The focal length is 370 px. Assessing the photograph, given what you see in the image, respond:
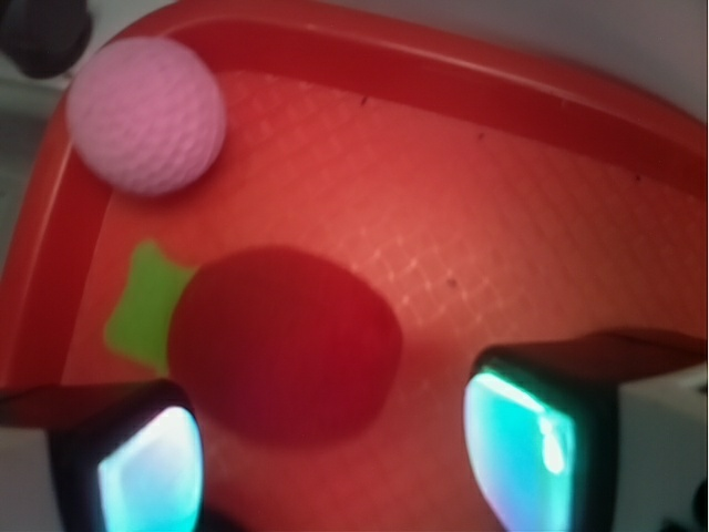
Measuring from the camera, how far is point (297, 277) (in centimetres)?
12.1

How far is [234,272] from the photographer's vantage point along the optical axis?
122 mm

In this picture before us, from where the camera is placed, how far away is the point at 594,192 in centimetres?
12.3

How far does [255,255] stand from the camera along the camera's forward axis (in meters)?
0.122

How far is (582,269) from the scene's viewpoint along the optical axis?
12.1 centimetres

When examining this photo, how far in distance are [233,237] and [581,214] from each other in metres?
0.120

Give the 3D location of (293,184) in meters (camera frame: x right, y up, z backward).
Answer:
(-0.015, 0.030, -0.124)

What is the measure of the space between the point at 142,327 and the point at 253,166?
66 millimetres

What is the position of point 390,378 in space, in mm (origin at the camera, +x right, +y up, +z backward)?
(17, -35, -118)

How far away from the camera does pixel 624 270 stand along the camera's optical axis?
0.120 meters

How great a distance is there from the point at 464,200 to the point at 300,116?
0.064m

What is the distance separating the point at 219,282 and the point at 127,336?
0.119ft

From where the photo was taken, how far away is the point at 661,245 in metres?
0.121

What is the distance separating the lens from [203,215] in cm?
12.4

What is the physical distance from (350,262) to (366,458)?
0.064m

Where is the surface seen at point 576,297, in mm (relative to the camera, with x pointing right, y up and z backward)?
(81, -9, -120)

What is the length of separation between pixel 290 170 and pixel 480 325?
8.2 centimetres

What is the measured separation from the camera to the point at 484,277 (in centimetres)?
12.1
